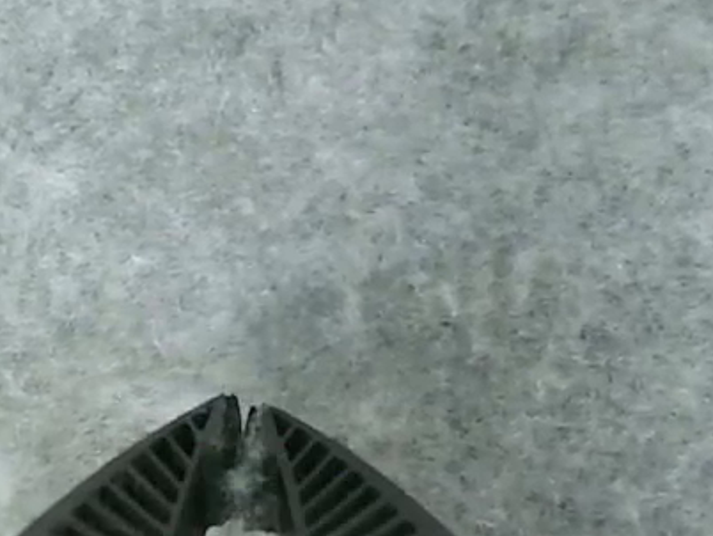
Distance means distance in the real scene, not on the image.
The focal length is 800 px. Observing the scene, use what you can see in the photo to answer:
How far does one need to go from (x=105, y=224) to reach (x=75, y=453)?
47 millimetres

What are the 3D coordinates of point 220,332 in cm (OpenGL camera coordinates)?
(-2.8, -1.3, -16.0)

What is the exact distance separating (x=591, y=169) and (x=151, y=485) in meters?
0.110

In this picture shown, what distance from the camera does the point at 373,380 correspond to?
159mm

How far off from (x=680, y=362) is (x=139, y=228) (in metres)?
0.113

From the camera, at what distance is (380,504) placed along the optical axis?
0.340 feet

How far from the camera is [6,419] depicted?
15.5 cm

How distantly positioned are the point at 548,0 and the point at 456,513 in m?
0.110

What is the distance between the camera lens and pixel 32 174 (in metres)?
0.167

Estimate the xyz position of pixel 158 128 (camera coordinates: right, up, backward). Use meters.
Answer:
(-0.042, 0.030, -0.170)

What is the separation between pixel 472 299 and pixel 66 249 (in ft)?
0.277

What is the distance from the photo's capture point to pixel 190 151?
16.9 centimetres

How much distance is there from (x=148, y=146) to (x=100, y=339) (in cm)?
4.2

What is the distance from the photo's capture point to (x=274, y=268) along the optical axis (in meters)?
0.164

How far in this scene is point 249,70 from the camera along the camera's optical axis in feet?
0.568

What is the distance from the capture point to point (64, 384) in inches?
6.19

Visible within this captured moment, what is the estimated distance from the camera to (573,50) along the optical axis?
0.578 feet

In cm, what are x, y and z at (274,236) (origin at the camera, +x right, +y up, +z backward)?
(-1.7, 0.6, -16.5)
